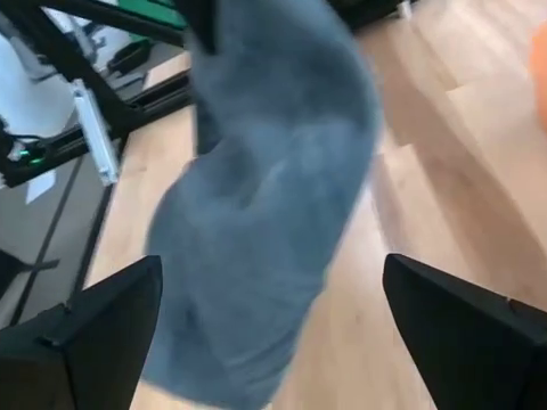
Operator: The point at (201, 22) — depth?
Robot: 13.9 cm.
Operator: Depth ordering question: the point at (505, 32) in front of the point at (101, 106) relative to the camera? Answer yes or no.
Robot: Yes.
Operator: Nearer to camera: the point at (87, 141), or the point at (470, 90)?
Robot: The point at (470, 90).
